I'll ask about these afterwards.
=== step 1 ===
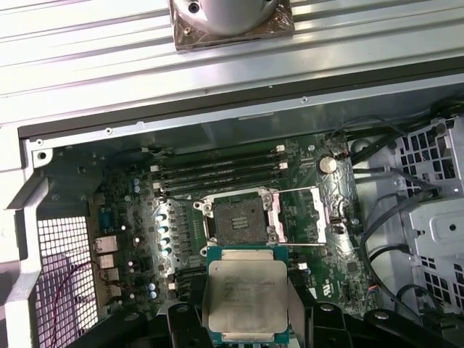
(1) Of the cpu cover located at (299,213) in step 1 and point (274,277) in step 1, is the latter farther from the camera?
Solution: no
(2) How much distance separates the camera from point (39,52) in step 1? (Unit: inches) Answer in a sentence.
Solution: It's about 14.9 in away.
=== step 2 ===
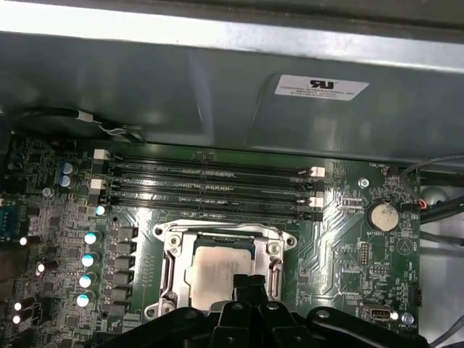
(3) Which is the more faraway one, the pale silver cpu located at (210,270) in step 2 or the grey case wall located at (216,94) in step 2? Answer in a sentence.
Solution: The pale silver cpu is further.
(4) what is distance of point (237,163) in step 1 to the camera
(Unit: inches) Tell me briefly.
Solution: About 13.6 in from the camera.
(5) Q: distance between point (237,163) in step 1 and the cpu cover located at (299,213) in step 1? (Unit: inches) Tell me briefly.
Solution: Roughly 3.7 in in a straight line.
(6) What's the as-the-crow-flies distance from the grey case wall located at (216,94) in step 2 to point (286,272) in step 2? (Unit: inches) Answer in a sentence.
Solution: They're about 5.5 in apart.
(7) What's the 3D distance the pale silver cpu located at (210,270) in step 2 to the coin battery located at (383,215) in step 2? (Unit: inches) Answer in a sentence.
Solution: That's roughly 5.0 in.
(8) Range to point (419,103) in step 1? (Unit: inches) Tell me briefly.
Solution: Roughly 11.1 in.
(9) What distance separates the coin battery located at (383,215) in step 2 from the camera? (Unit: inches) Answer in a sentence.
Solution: It's roughly 8.0 in from the lens.
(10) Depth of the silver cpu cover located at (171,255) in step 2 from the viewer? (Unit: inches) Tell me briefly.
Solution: About 7.9 in from the camera.
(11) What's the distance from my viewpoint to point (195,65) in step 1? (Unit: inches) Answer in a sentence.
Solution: It's roughly 15.0 in from the lens.
